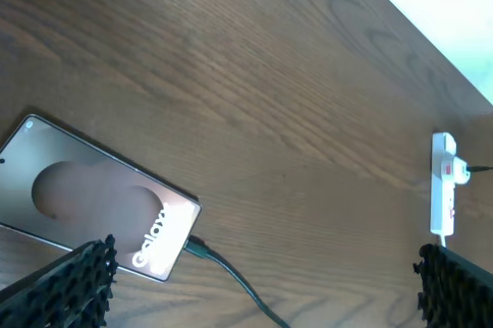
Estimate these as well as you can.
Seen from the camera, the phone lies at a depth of 25.0cm.
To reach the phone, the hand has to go left.
